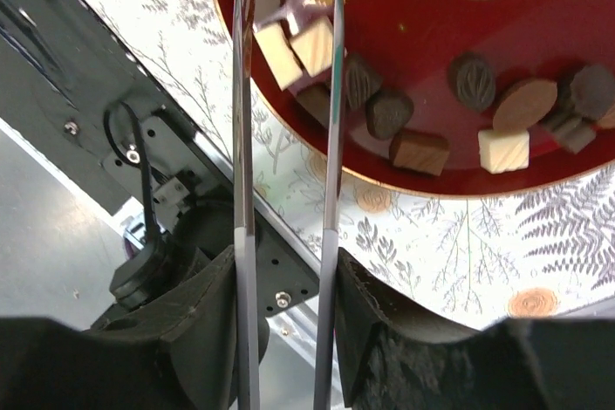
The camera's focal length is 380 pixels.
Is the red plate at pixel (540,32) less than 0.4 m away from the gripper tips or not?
yes

